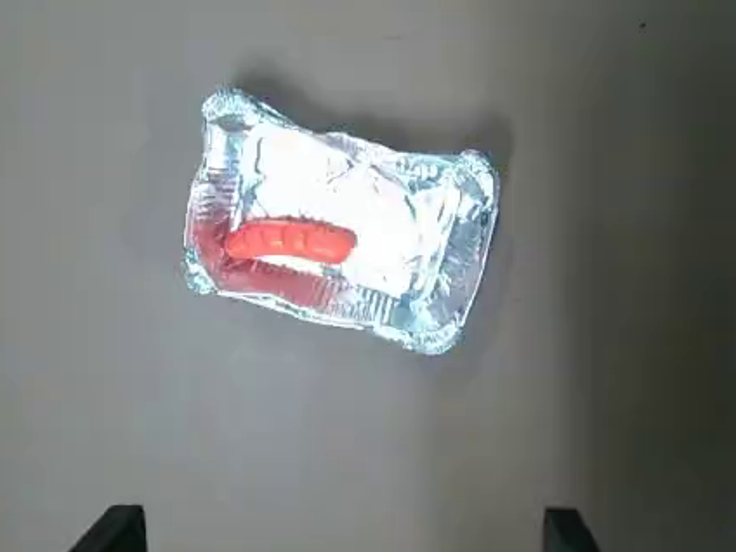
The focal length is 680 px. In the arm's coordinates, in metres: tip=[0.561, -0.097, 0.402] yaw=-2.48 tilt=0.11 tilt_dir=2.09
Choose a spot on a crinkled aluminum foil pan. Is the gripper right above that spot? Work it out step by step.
Crinkled aluminum foil pan: pixel (400, 282)
Going straight down, the gripper lands at: (390, 246)
Gap right in the picture ~ 0.008 m
Gap up in the picture ~ -0.028 m
Picture right, in the arm's axes = (cos(yaw), sin(yaw)) = (cos(-2.48), sin(-2.48)) = (-0.789, -0.614)
Picture up, in the arm's axes = (-sin(yaw), cos(yaw)) = (0.614, -0.789)
Move = gap right * picture right + gap up * picture up = 0.008 * (-0.789, -0.614) + (-0.028) * (0.614, -0.789) = (-0.024, 0.017) m
New position = tip + move = (0.561, -0.097) + (-0.024, 0.017) = (0.537, -0.080) m
Length of the move = sqrt((-0.024)**2 + 0.017**2) = 0.029 m
Lined up (within 0.02 m)? 0.029 >= 0.02, so no
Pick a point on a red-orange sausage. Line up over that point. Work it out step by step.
Red-orange sausage: pixel (287, 240)
Going straight down, the gripper lands at: (390, 246)
Gap right in the picture ~ -0.081 m
Gap up in the picture ~ 0.007 m
Picture right, in the arm's axes = (cos(yaw), sin(yaw)) = (cos(-2.48), sin(-2.48)) = (-0.789, -0.614)
Picture up, in the arm's axes = (-sin(yaw), cos(yaw)) = (0.614, -0.789)
Move = gap right * picture right + gap up * picture up = -0.081 * (-0.789, -0.614) + 0.007 * (0.614, -0.789) = (0.068, 0.044) m
New position = tip + move = (0.561, -0.097) + (0.068, 0.044) = (0.629, -0.053) m
Length of the move = sqrt(0.068**2 + 0.044**2) = 0.081 m
Lined up to begin with (within 0.02 m)? 0.081 >= 0.02, so no
